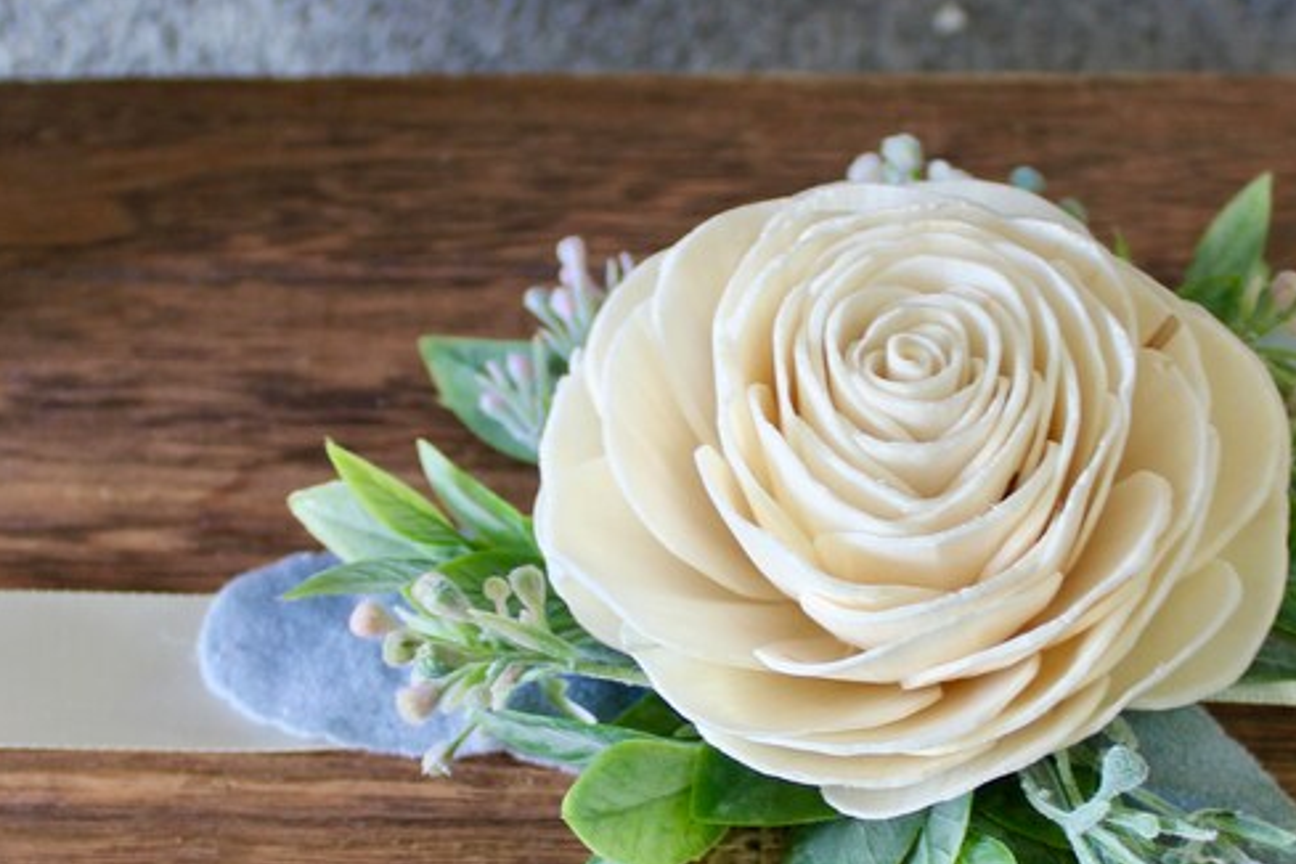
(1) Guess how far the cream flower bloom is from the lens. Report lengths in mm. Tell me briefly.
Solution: 253 mm.
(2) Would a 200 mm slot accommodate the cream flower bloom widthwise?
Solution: yep
